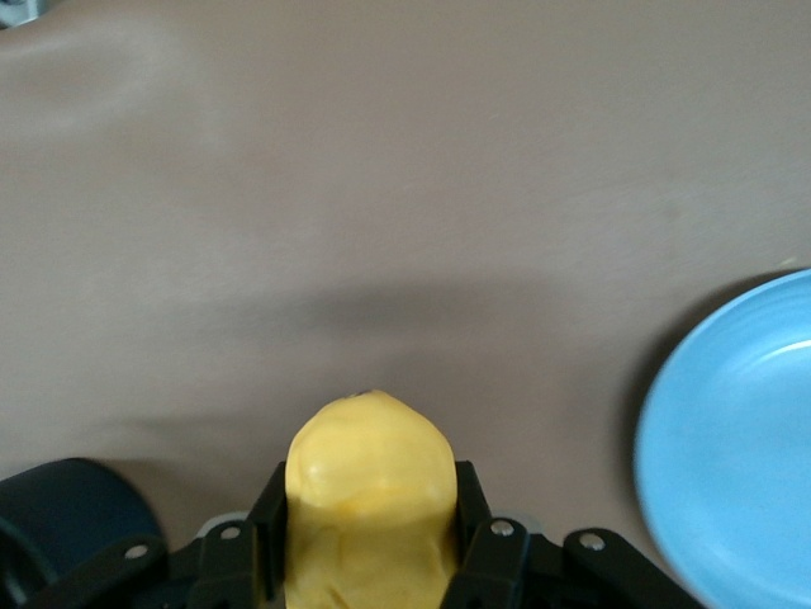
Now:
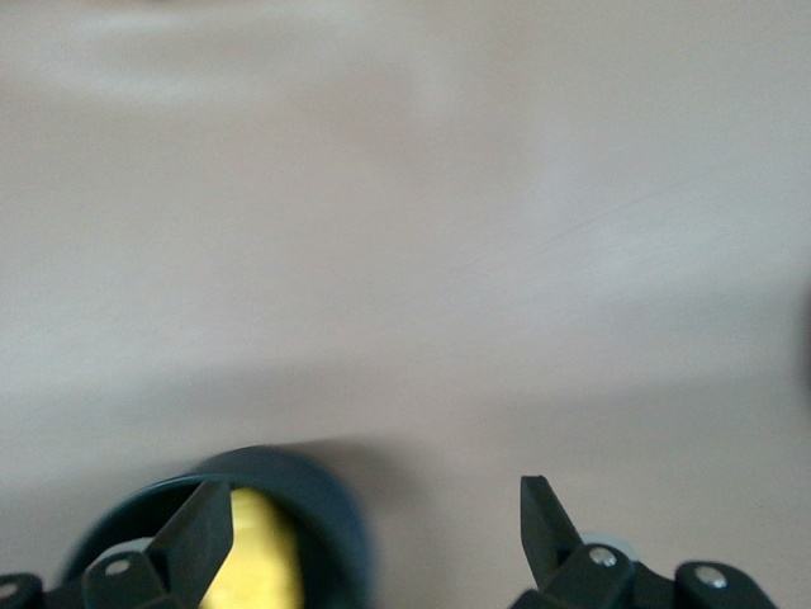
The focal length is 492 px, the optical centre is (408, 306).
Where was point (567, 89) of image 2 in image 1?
[361, 108]
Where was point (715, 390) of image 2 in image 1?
[507, 463]
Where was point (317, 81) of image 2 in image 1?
[122, 109]
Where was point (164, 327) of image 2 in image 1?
[11, 343]
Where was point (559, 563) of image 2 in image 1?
on the gripper
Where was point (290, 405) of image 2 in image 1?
[106, 423]
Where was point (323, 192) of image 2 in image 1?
[129, 223]
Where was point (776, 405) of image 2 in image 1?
[578, 490]
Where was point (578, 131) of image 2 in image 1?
[371, 157]
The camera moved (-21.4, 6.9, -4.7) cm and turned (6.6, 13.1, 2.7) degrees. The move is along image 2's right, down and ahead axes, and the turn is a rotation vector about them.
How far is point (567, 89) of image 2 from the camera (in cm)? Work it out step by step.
In image 1: (361, 108)
Lens distortion: small
With the camera's turn undone = (361, 108) rotated by (-6.6, -13.1, -2.7) degrees = (239, 168)
Disparity in x = 239 - 567 = -328 px
Pixels from centre = 239 - 408 = -169 px
Depth = (focal length · move right - pixels from centre · move ahead) / disparity = (492 · (-21.4) - (-169) · (-4.7)) / (-328) = (-10528.8 - 794.3) / (-328) = -11323.1 / (-328) = 34.5 cm
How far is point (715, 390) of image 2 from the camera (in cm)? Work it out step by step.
In image 1: (507, 463)
Lens distortion: small
With the camera's turn undone = (507, 463) rotated by (-6.6, -13.1, -2.7) degrees = (404, 522)
Disparity in x = 404 - 715 = -311 px
Pixels from centre = 404 - 408 = -4 px
Depth = (focal length · move right - pixels from centre · move ahead) / disparity = (492 · (-21.4) - (-4) · (-4.7)) / (-311) = (-10528.8 - 18.8) / (-311) = -10547.6 / (-311) = 33.9 cm
